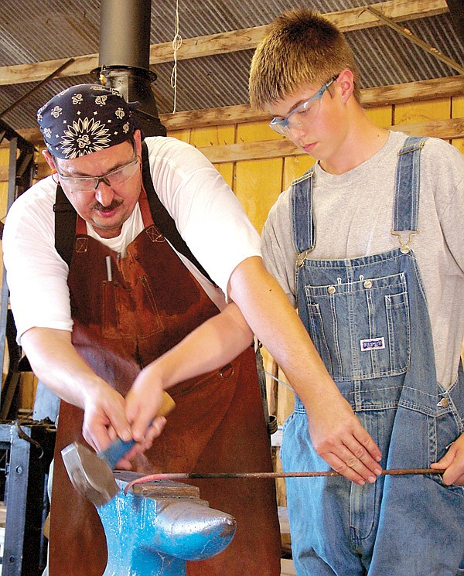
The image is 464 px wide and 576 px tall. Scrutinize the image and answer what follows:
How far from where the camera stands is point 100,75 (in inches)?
139

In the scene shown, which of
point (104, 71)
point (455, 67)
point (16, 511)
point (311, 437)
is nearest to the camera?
point (311, 437)

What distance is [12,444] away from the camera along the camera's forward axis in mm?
2842

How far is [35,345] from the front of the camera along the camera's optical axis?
1886mm

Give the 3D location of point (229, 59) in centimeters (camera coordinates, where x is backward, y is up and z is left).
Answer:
(-505, 159, 2)

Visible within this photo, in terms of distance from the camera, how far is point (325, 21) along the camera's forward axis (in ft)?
6.60

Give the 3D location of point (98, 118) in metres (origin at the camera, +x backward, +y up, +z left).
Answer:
(-1.88, 0.44, 0.34)

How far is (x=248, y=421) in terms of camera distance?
2.11 meters

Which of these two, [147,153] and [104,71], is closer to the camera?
[147,153]

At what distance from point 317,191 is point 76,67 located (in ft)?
13.0

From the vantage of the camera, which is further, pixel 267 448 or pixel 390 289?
pixel 267 448

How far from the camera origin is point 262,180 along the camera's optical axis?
5500 millimetres

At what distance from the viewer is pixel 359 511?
1.68 metres

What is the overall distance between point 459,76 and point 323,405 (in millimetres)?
3868

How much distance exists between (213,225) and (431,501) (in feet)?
2.74

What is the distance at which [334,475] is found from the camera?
165 cm

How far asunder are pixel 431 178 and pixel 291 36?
1.85 feet

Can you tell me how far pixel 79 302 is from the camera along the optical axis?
211 cm

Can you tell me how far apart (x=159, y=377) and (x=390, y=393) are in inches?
21.3

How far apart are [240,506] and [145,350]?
51cm

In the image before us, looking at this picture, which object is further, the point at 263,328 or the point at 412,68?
the point at 412,68

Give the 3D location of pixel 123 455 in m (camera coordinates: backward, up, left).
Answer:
(-1.59, -0.37, 0.24)

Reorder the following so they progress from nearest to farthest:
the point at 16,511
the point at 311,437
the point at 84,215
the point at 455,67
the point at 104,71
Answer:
1. the point at 311,437
2. the point at 84,215
3. the point at 16,511
4. the point at 104,71
5. the point at 455,67
